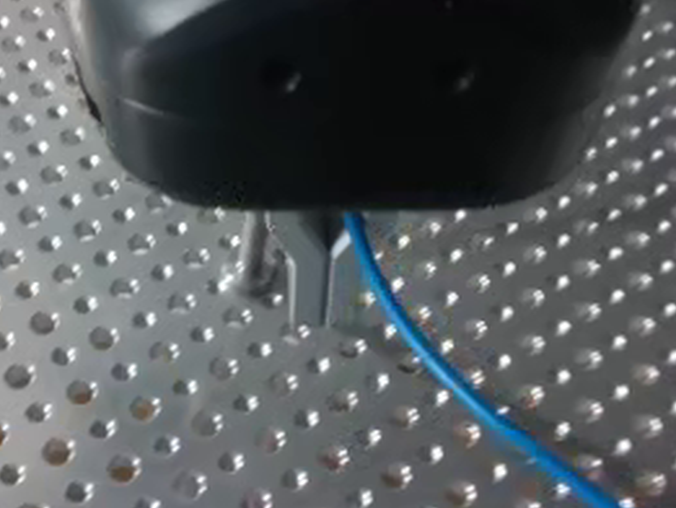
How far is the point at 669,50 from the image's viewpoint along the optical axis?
1.288 ft

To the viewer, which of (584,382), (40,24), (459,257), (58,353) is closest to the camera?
(58,353)

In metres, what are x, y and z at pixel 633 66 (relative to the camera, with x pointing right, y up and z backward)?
(0.135, 0.086, -0.380)

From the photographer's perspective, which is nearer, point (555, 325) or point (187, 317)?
point (187, 317)

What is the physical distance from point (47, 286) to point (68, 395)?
4.1cm

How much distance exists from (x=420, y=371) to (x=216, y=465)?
0.249 feet

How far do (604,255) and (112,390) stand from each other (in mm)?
190

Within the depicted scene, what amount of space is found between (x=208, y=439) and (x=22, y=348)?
6.7 centimetres

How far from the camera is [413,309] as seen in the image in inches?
11.03

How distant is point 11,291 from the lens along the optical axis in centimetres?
25.4

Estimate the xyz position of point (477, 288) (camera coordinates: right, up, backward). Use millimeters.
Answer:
(51, -13, -293)

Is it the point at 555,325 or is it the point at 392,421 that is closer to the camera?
the point at 392,421

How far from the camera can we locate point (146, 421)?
0.780ft

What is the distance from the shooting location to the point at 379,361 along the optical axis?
0.27 m

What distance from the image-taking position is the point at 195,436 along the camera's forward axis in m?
0.24

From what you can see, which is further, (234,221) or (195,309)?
(234,221)

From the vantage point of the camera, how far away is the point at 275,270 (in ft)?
0.91

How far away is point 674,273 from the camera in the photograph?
31.2 cm

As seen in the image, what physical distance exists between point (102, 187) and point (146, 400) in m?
0.09

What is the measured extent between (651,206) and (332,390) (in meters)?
0.16

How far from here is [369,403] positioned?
0.842 ft

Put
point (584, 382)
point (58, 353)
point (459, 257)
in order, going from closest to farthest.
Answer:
point (58, 353) < point (584, 382) < point (459, 257)

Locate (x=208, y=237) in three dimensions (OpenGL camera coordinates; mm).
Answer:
(-47, 6, -281)
